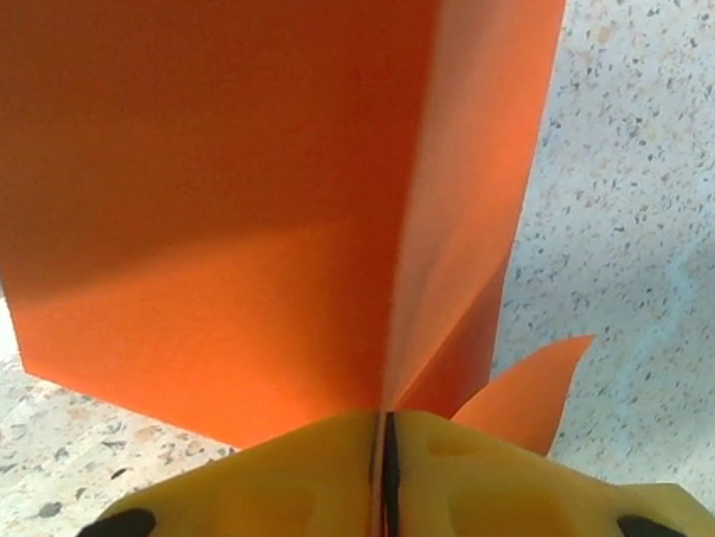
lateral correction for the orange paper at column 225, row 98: 1.0 inches left
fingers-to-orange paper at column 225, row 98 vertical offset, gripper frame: 1.6 inches up
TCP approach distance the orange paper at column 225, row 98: 1.0 inches
